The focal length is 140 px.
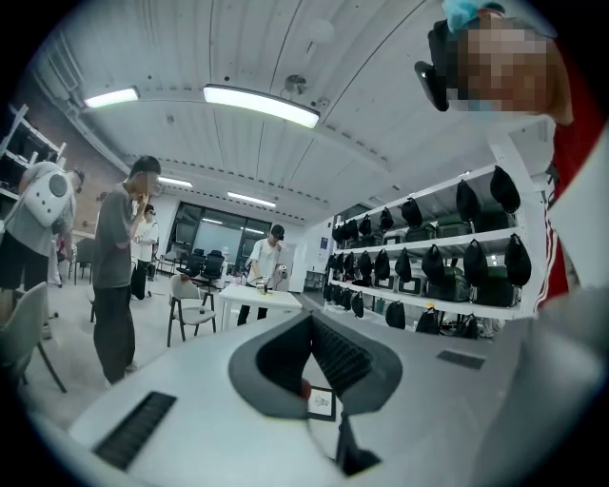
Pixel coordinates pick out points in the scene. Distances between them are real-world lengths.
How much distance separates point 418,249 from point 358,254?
678 millimetres

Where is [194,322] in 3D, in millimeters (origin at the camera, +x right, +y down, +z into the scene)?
(-1043, 755, 1018)

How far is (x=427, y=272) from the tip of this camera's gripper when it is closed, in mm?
1034

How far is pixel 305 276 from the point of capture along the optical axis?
4812 mm

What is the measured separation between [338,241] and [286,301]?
1.07 metres

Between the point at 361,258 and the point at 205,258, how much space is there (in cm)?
423.8

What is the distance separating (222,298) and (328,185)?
9.132 feet

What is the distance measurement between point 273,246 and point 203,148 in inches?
92.88

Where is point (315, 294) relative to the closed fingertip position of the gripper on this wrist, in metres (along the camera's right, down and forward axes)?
(0.246, 1.706, 4.473)

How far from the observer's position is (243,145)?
201.7cm

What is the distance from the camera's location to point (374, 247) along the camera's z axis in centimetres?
137.6

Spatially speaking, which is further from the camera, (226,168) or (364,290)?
(226,168)

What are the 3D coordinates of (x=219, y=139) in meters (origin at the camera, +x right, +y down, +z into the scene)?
(-1.470, -1.700, 1.871)

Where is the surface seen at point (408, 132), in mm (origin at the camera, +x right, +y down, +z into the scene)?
(1269, -1371, 1327)

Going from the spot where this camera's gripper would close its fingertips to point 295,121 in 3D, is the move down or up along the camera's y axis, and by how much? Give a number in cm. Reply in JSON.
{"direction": "up", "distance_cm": 127.5}

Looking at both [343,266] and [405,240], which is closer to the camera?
[405,240]

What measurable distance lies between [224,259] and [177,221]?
2319 mm

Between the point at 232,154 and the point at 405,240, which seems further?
the point at 232,154

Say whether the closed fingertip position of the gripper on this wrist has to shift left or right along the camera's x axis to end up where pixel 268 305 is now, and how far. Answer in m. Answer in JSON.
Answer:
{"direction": "left", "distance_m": 0.380}

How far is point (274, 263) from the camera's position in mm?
1933

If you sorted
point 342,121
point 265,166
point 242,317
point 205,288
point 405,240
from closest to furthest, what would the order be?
point 405,240, point 342,121, point 242,317, point 265,166, point 205,288

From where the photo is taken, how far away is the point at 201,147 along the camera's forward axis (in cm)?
204.0

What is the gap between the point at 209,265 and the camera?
11.912 ft

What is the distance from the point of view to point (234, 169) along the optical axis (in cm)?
273.4

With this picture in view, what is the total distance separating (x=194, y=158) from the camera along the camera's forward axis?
2328mm

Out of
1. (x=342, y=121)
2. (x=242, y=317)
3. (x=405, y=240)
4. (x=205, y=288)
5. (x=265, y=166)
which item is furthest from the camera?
(x=205, y=288)

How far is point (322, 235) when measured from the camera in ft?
17.03
